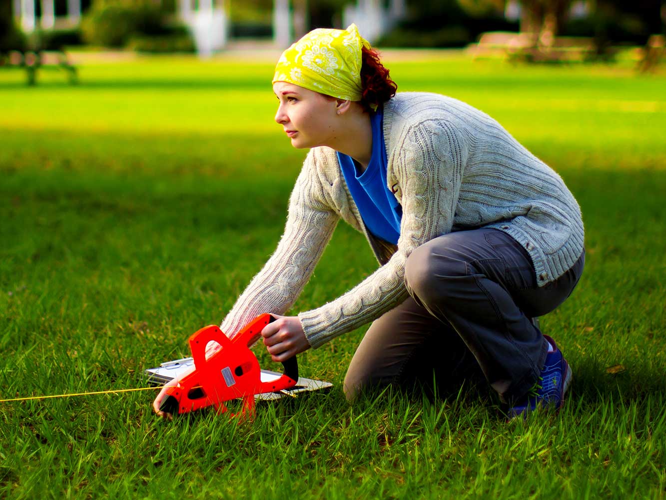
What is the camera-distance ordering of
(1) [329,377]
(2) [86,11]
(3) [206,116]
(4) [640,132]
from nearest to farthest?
(1) [329,377] < (4) [640,132] < (3) [206,116] < (2) [86,11]

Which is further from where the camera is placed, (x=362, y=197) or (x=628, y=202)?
(x=628, y=202)

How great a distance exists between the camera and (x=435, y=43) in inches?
1986

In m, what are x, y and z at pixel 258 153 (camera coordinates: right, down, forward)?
(-0.79, -1.03, 10.18)

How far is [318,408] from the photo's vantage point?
2988 millimetres

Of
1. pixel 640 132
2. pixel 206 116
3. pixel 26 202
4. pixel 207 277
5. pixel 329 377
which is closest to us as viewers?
pixel 329 377

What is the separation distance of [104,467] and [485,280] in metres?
1.19

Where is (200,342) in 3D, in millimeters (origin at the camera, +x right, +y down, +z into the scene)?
(-382, 266, 2741)

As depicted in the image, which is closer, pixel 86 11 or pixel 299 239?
pixel 299 239

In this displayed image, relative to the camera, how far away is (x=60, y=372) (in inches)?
129

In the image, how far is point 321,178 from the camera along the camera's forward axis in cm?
304

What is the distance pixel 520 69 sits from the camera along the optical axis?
108ft

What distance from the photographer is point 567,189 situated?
3054mm

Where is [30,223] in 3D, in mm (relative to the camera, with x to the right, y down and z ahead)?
(-1943, -172, 6127)

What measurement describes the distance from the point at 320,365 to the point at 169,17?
54168mm

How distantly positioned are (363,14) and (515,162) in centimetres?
5190

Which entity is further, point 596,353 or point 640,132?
point 640,132

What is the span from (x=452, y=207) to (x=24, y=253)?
3200mm

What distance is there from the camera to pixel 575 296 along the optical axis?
4.50 meters

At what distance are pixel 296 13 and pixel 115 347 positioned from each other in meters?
51.5

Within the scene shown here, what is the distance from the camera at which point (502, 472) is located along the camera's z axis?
8.29ft

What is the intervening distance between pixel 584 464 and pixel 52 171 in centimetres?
690

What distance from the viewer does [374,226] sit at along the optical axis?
3101 mm
